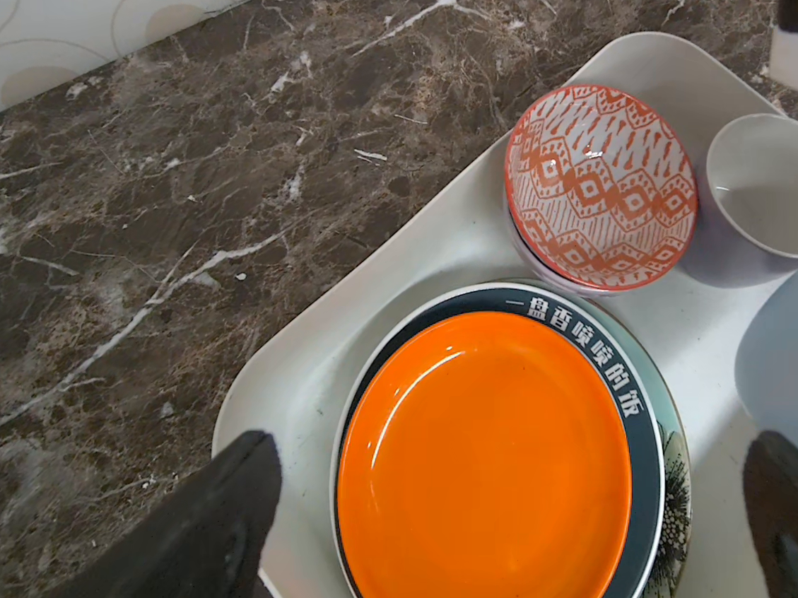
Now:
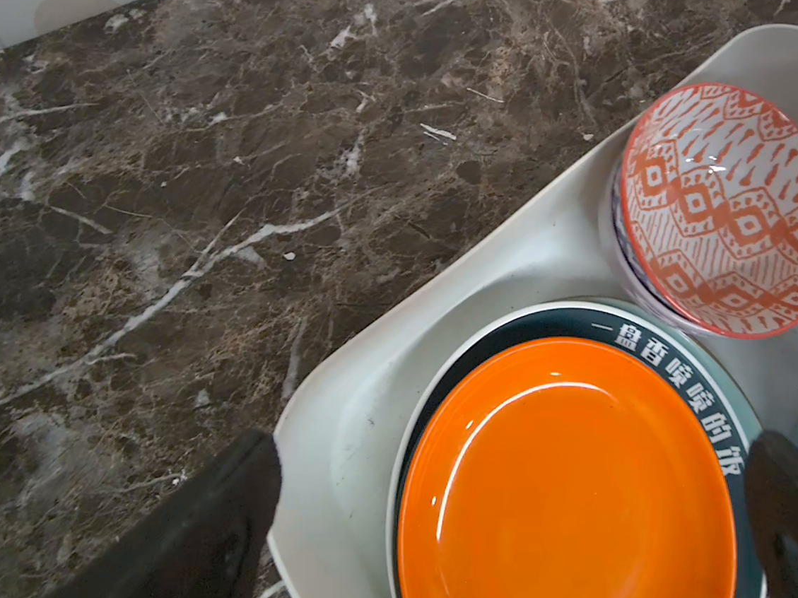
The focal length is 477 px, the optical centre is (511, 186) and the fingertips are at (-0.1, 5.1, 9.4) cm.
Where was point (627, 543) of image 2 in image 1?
[541, 480]
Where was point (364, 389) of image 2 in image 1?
[309, 384]
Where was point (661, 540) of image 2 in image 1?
[571, 473]
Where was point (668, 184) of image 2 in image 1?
[563, 175]
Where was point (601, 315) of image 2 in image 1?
[512, 292]
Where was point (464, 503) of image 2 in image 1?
[394, 463]
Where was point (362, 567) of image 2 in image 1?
[314, 539]
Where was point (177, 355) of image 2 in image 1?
[142, 374]
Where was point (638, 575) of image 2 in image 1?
[552, 505]
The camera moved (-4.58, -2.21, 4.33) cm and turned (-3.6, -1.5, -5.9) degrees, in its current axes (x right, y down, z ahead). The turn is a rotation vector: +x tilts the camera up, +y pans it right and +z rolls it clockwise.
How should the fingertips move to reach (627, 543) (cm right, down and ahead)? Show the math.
Match in image 1: (541, 480)
Lens distortion: small
Without the rotation = (541, 480) rotated by (3.6, 1.5, 5.9) degrees = (524, 443)
Parallax in x = 524 - 627 = -103 px
Pixels from centre = 524 - 511 = 13 px
Depth = (focal length * move right - pixels from centre * move ahead) / parallax = (477 * (-4.58) - 13 * 4.33) / (-103) = (-2184.66 - 56.29) / (-103) = -2240.95 / (-103) = 21.8 cm
Right of the camera ~ 5.3 cm
Down from the camera ~ 15.3 cm
Offset = (right, down, depth) - fingertips = (5.3, 15.3, 21.8) - (-0.1, 5.1, 9.4) = (5.4, 10.2, 12.4) cm
If I closed now, would that point be between the fingertips? no
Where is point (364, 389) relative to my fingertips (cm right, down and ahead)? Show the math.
Match in image 1: (309, 384)
Lens distortion: small
Without the rotation = (309, 384) rotated by (3.6, 1.5, 5.9) degrees = (311, 328)
Parallax in y = 328 - 389 = -61 px
Pixels from centre = 328 - 186 = 142 px
Depth = (focal length * move down - pixels from centre * move ahead) / parallax = (477 * (-2.21) - 142 * 4.33) / (-61) = (-1054.17 - 614.86) / (-61) = -1669.03 / (-61) = 27.4 cm
Right of the camera ~ -8.5 cm
Down from the camera ~ 10.9 cm
Offset = (right, down, depth) - fingertips = (-8.5, 10.9, 27.4) - (-0.1, 5.1, 9.4) = (-8.4, 5.8, 18.0) cm
If I closed now, would that point be between the fingertips? no
